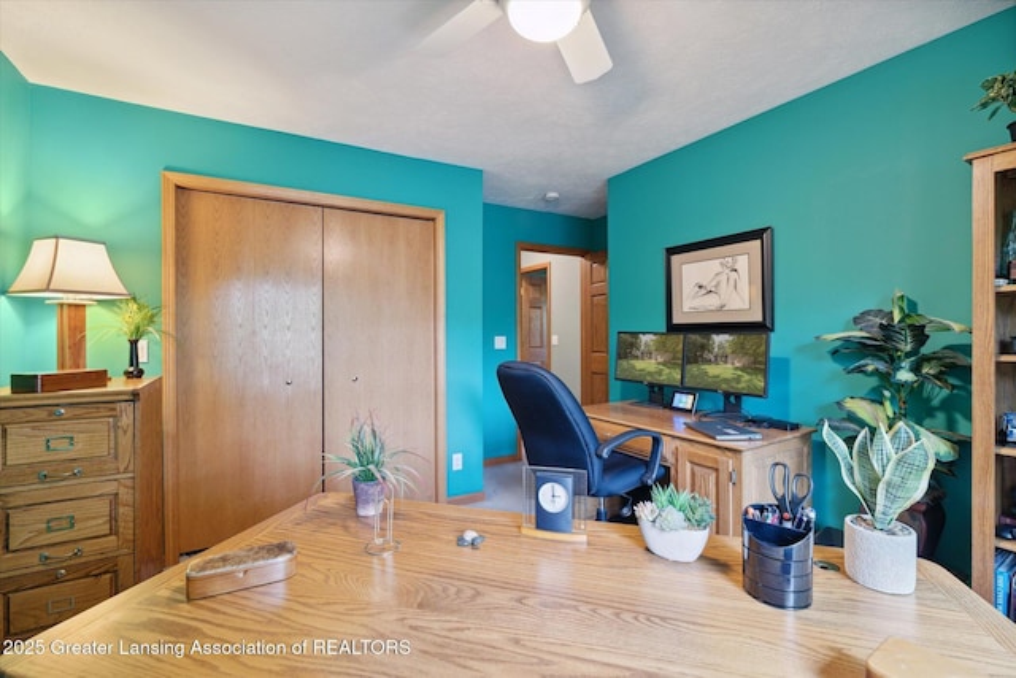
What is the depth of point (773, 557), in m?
0.79
